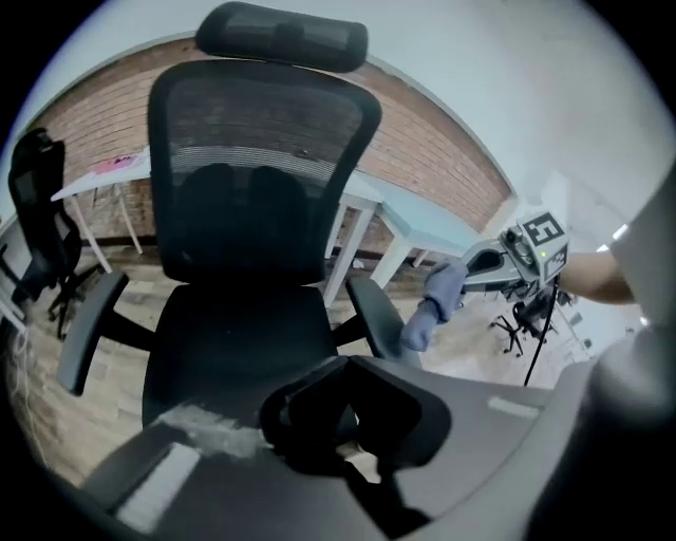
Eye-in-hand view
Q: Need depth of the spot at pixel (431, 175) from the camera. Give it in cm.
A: 105.3
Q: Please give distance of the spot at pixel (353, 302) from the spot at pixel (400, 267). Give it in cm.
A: 152.0
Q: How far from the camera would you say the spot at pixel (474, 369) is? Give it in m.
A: 1.003
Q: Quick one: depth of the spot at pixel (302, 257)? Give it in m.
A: 0.417
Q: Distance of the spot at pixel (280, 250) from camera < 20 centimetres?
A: No
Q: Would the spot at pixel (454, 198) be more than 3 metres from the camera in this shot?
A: No
